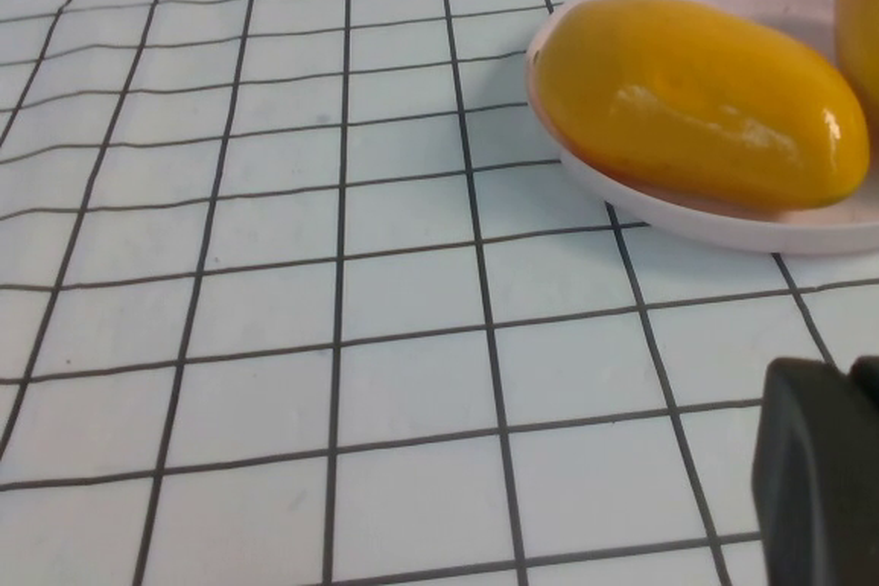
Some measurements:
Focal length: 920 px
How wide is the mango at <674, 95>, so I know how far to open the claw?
6.3 cm
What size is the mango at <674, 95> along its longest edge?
11.5 cm
